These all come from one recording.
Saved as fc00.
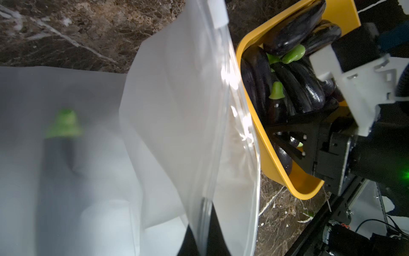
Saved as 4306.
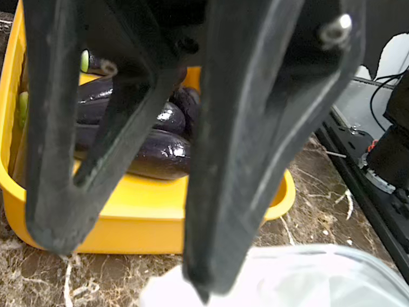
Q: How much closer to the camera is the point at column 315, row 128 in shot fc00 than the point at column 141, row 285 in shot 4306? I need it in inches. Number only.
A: 5.1
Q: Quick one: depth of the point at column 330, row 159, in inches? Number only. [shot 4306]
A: 21.2
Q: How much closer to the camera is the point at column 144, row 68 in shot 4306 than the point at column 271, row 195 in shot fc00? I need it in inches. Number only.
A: 6.9
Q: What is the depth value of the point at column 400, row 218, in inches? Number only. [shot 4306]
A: 18.6
